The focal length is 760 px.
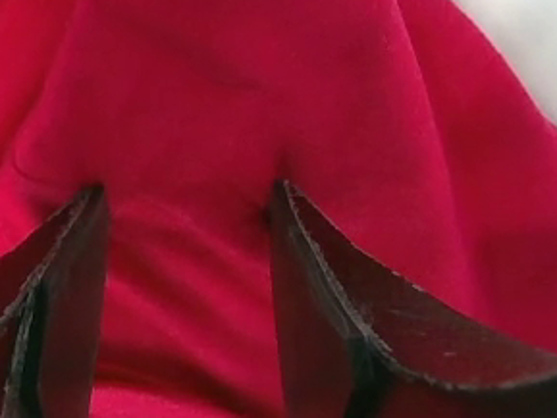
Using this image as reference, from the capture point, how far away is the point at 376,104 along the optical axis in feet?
0.463

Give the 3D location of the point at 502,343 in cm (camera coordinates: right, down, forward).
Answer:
(2.2, 1.3, 8.1)

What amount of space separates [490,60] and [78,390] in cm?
9.8

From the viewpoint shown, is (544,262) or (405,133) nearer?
(405,133)

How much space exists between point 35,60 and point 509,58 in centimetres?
9.6

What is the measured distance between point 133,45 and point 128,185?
0.028 meters

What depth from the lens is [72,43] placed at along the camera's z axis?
0.411 feet

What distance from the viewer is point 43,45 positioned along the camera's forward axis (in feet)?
0.423

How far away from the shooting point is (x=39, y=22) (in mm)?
127

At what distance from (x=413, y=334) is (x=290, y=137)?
0.217 feet

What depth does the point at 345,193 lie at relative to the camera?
0.495ft

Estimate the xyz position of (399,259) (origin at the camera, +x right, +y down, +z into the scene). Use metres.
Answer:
(0.024, 0.010, 0.161)

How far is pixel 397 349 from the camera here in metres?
0.077

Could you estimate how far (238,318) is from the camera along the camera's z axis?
0.162 meters

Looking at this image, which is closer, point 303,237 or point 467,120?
point 303,237

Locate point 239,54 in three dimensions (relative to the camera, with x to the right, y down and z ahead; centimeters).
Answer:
(-0.7, -2.7, 13.2)

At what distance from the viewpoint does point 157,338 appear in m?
0.159

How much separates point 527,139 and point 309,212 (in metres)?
0.057

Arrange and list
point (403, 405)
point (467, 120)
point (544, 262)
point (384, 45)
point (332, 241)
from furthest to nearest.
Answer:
point (544, 262), point (467, 120), point (384, 45), point (332, 241), point (403, 405)

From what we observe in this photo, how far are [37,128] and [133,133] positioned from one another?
17 mm

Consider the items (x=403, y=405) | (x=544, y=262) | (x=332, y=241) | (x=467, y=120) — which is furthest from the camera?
(x=544, y=262)

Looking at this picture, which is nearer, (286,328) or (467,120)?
(286,328)

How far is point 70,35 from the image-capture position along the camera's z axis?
0.411 feet
